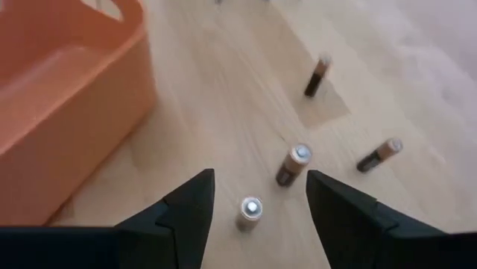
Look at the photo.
Report fingertip-to-copper-and-black battery seen at (x=390, y=148) range. Measure in inches. Number only.
Answer:
3.9
distance from fingertips to the copper-topped black battery seen at (x=323, y=63), in inches? Number only.
Answer:
4.8
Does the orange tray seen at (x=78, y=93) appear on the left or right relative to the tool tip?
Answer:
left
wrist cam says up or down from the gripper axis for the orange tray?
Answer:
up
How far ahead along the tool axis is the orange tray from the TCP, in inches? Number only.
Answer:
1.2
